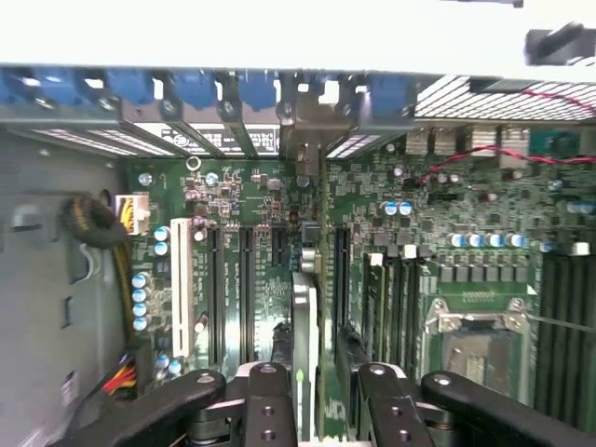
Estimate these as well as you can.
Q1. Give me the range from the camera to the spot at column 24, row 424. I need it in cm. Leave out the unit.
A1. 14.8

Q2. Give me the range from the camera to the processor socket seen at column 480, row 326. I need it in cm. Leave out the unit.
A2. 24.7

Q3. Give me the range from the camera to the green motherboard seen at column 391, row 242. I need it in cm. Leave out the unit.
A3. 24.1

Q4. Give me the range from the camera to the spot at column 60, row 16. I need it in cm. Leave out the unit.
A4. 7.9

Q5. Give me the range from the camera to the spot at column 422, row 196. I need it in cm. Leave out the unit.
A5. 24.1

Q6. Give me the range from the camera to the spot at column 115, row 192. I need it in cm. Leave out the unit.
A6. 22.5

